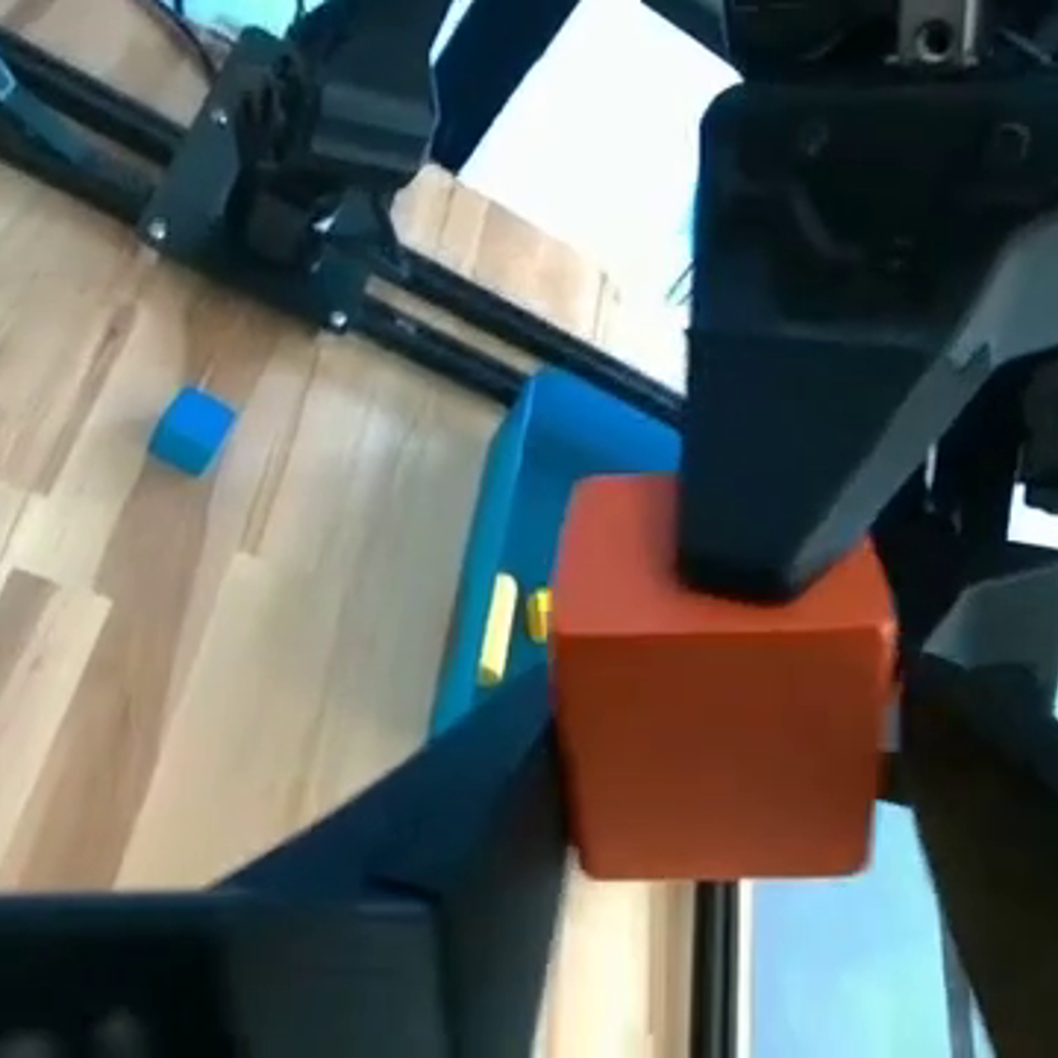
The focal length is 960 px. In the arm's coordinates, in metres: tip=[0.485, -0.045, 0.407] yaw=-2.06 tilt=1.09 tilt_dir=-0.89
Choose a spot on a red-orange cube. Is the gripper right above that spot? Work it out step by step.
Red-orange cube: pixel (721, 695)
Where the gripper would land: (82, 1028)
Offset right in the image ≈ -0.016 m (measured parallel to the ground, though from here the point appears right of the landing spot)
Offset up in the image ≈ -0.010 m (measured parallel to the ground, though from here the point appears above the landing spot)
Image right, in the arm's axes = (cos(yaw), sin(yaw)) = (cos(-2.06), sin(-2.06)) = (-0.470, -0.883)
Image up, in the arm's axes = (-sin(yaw), cos(yaw)) = (0.883, -0.470)
Move = offset right × image right + offset up × image up = -0.016 × (-0.470, -0.883) + (-0.010) × (0.883, -0.470) = (-0.001, 0.019) m
Goal = tip + move = (0.485, -0.045) + (-0.001, 0.019) = (0.484, -0.026) m
Length of the move = √((-0.001)² + 0.019²) = 0.019 m
Lined up (within 0.02 m)? 0.019 < 0.02, so yes
